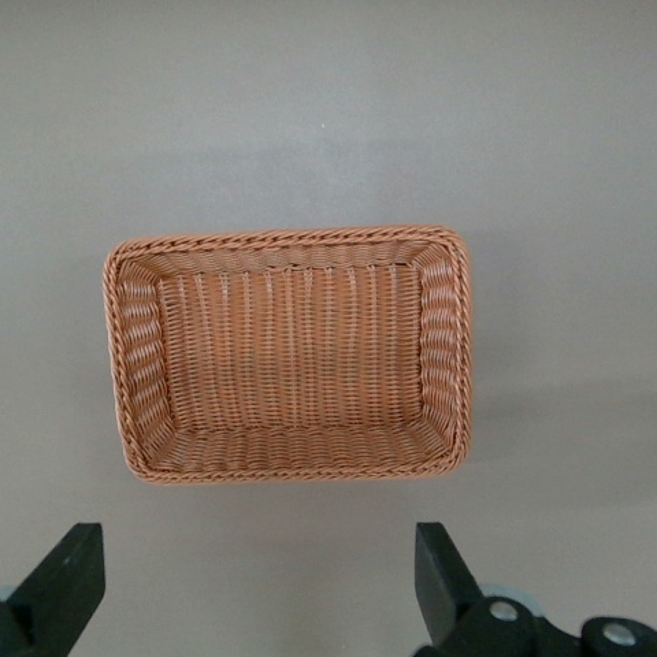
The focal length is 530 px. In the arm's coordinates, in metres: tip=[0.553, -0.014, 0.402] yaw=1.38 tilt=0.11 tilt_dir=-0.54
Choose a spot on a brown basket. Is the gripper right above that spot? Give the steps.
Brown basket: at (279, 355)
Going straight down, the gripper lands at: (298, 321)
Gap right in the image ≈ -0.021 m
Gap up in the image ≈ -0.036 m
Image right, in the arm's axes = (cos(yaw), sin(yaw)) = (cos(1.38), sin(1.38)) = (0.190, 0.982)
Image up, in the arm's axes = (-sin(yaw), cos(yaw)) = (-0.982, 0.190)
Move = gap right × image right + gap up × image up = -0.021 × (0.190, 0.982) + (-0.036) × (-0.982, 0.190) = (0.031, -0.027) m
Target = tip + move = (0.553, -0.014) + (0.031, -0.027) = (0.584, -0.041) m
Distance to move = √(0.031² + (-0.027)²) = 0.041 m
Lined up (within 0.02 m)? 0.041 ≥ 0.02, so no
